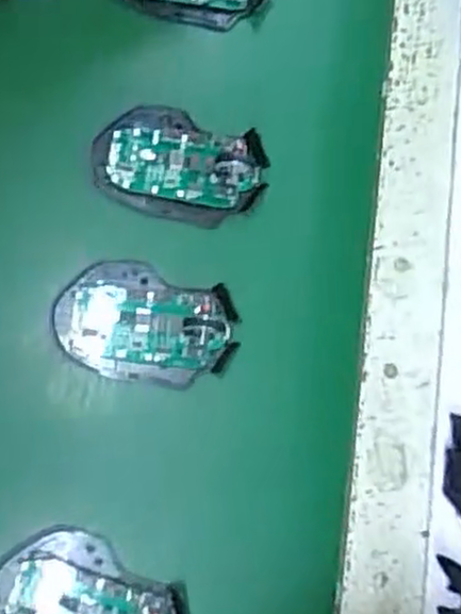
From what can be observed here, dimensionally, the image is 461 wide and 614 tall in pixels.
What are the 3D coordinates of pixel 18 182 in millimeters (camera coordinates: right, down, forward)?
(-165, -97, 600)

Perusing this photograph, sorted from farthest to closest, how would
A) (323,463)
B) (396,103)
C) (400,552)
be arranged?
(323,463) > (396,103) > (400,552)

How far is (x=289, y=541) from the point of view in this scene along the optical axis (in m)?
0.79

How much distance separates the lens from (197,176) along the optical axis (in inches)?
20.38

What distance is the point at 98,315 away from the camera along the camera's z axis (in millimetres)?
499

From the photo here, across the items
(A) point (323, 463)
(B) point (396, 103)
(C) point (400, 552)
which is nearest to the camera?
(C) point (400, 552)

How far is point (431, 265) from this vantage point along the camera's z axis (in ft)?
1.76

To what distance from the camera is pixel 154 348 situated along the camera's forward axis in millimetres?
499

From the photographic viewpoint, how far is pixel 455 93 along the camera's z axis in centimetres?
56.5

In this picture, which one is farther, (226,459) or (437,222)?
(226,459)

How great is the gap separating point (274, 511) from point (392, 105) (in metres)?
0.43

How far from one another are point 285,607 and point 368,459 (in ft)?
1.03

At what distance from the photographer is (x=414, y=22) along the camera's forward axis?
570mm

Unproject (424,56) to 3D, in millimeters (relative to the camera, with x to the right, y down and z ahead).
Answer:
(137, -178, 567)

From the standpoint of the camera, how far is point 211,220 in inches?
20.80

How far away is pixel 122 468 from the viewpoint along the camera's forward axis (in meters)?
0.82

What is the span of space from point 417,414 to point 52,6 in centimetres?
37.4

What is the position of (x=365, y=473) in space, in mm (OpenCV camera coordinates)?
(84, 104, 509)

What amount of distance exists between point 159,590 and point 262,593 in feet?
1.04

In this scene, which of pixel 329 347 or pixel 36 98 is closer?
pixel 36 98

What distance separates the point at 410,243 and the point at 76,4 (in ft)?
0.94

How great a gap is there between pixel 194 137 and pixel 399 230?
0.15 m

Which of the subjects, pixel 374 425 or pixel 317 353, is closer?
pixel 374 425
